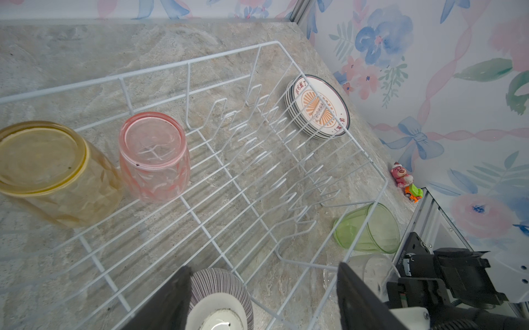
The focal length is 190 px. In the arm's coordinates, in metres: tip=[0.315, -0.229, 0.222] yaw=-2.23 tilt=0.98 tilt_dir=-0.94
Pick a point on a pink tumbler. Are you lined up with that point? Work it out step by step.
Pink tumbler: at (153, 146)
Going straight down, the gripper lands at: (210, 271)
Error right in the image ≈ -0.079 m
Error up in the image ≈ 0.111 m
Image right, in the arm's axes = (cos(yaw), sin(yaw)) = (cos(-2.23), sin(-2.23)) = (-0.612, -0.790)
Image up, in the arm's axes = (-sin(yaw), cos(yaw)) = (0.790, -0.612)
Move = error right × image right + error up × image up = -0.079 × (-0.612, -0.790) + 0.111 × (0.790, -0.612) = (0.136, -0.006) m
Goal = tip + move = (0.315, -0.229) + (0.136, -0.006) = (0.451, -0.235) m
Distance to move = √(0.136² + (-0.006)²) = 0.136 m
Lined up (within 0.02 m)? 0.136 ≥ 0.02, so no
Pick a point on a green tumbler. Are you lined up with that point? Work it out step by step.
Green tumbler: at (381, 235)
Going straight down, the gripper lands at: (210, 271)
Error right in the image ≈ 0.288 m
Error up in the image ≈ 0.048 m
Image right, in the arm's axes = (cos(yaw), sin(yaw)) = (cos(-2.23), sin(-2.23)) = (-0.612, -0.790)
Image up, in the arm's axes = (-sin(yaw), cos(yaw)) = (0.790, -0.612)
Move = error right × image right + error up × image up = 0.288 × (-0.612, -0.790) + 0.048 × (0.790, -0.612) = (-0.138, -0.257) m
Goal = tip + move = (0.315, -0.229) + (-0.138, -0.257) = (0.177, -0.486) m
Distance to move = √((-0.138)² + (-0.257)²) = 0.292 m
Lined up (within 0.02 m)? 0.292 ≥ 0.02, so no
